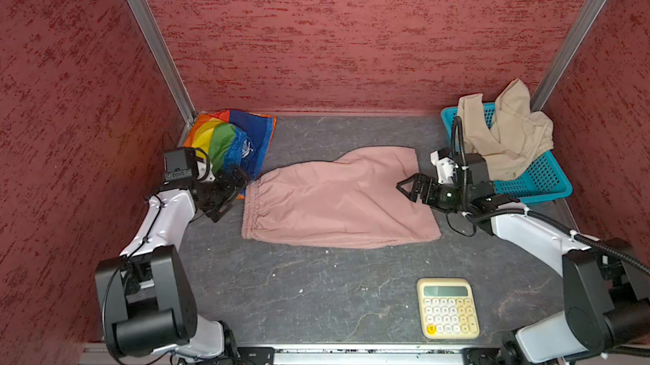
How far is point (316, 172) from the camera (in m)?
1.053
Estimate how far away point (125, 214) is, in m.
0.910
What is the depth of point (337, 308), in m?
0.835
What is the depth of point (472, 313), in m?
0.812
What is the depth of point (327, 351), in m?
0.783
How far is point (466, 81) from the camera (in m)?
1.177
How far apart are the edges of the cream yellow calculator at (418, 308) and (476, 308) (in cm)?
13.3
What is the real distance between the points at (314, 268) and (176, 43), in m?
0.769
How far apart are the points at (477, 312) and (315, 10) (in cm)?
86.3
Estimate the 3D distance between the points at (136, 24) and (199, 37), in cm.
16.1
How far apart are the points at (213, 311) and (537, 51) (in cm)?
115.4
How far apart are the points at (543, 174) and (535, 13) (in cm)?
45.5
